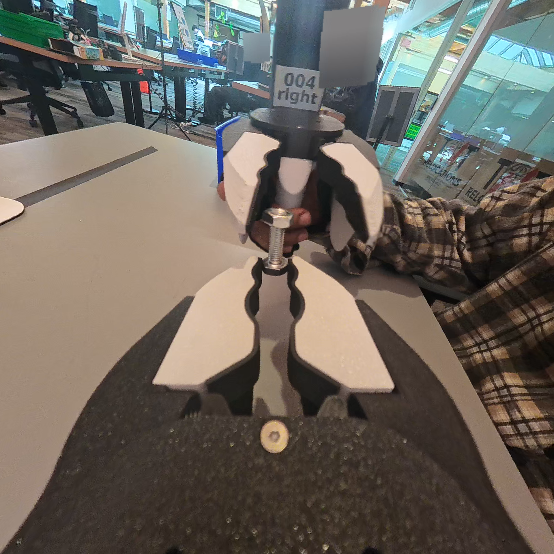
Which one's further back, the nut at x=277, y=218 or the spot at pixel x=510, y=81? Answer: The spot at pixel x=510, y=81
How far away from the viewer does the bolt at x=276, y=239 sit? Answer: ~11.8 cm
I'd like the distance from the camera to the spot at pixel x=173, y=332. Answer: ~7.8 cm
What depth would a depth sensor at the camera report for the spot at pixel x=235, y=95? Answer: ~353.4 cm
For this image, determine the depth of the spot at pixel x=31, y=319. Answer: ~20.0 cm
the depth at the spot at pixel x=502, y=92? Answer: ~265.3 cm
